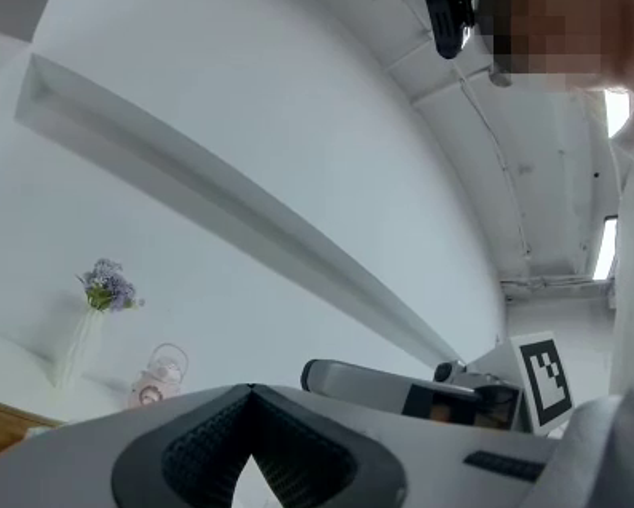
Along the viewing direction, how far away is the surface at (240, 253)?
The range from the camera to the surface at (240, 253) is 79.7 centimeters.
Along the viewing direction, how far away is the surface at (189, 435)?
The range from the camera to the surface at (189, 435) is 5.7 centimeters.
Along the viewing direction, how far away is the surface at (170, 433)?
The range from the camera to the surface at (170, 433) is 5.3 centimeters.
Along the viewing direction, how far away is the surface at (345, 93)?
The range from the camera to the surface at (345, 93) is 117.6 centimeters.
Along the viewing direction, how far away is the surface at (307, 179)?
The range from the camera to the surface at (307, 179) is 84.9 centimeters.
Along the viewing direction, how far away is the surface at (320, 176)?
The range from the camera to the surface at (320, 176) is 90.0 centimeters.
